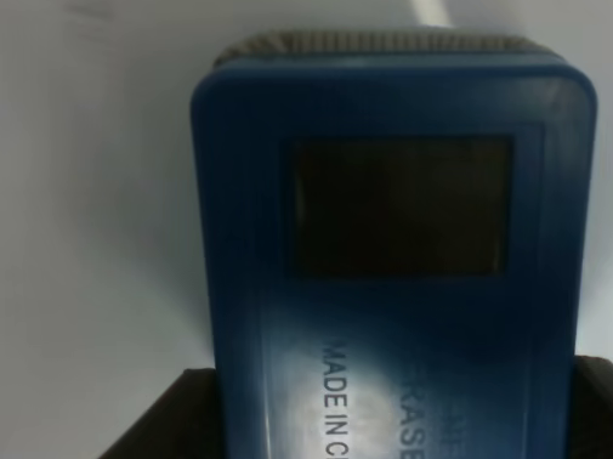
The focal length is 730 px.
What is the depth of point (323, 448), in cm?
10.6
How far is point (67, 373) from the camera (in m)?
0.127
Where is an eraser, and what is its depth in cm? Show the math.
Location: (393, 250)
Edge pixels: (209, 279), (579, 279)
Span in pixels = 579 - 209 = 370 px
Physical span: about 5.0 cm
Distance = focal length * physical span / span in pixels = 730 * 5.0 / 370 = 9.9 cm
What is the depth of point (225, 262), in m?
0.097
